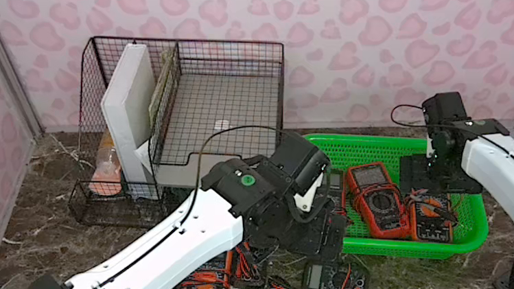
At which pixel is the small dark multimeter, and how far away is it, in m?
(341, 281), 0.924 m
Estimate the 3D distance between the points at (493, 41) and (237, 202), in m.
0.823
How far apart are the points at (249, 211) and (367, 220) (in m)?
0.536
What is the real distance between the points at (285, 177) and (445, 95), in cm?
36.5
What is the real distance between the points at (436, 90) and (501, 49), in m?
0.162
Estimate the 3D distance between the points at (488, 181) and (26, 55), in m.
0.950
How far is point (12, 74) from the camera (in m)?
1.116
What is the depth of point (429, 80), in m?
1.177
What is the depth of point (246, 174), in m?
0.567
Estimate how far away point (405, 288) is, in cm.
96.3
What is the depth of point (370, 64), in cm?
114.8
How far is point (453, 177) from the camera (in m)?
0.843
